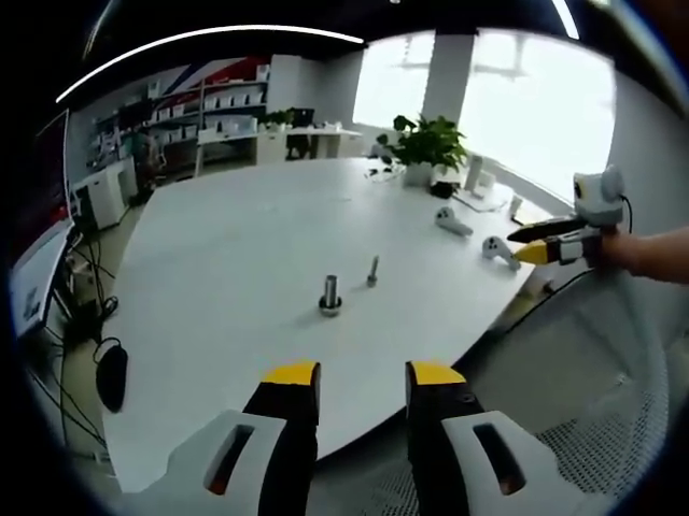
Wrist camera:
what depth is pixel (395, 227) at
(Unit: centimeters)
63 cm
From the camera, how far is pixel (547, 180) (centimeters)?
201 cm
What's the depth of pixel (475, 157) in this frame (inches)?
42 in
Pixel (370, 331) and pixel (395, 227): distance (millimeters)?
366 mm
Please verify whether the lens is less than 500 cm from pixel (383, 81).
Yes
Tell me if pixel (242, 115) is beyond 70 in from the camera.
Yes
